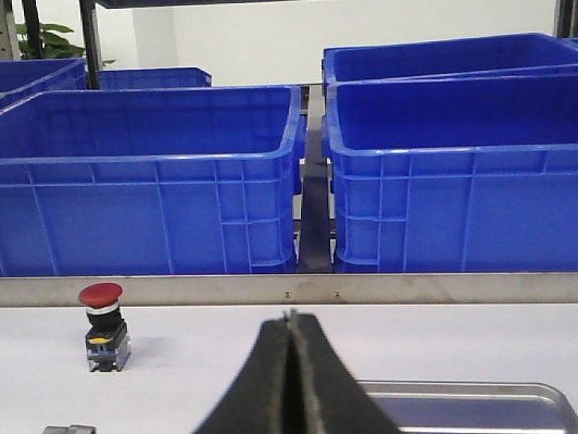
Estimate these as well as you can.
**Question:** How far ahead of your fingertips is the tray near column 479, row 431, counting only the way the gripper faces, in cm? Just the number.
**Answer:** 21.9

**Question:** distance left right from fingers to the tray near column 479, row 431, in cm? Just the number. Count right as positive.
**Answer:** 14.3

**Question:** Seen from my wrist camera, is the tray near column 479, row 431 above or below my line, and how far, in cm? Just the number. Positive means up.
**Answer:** -22.1

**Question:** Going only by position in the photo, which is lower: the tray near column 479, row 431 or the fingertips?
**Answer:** the tray near column 479, row 431

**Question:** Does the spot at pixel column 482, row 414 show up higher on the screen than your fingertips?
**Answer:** no

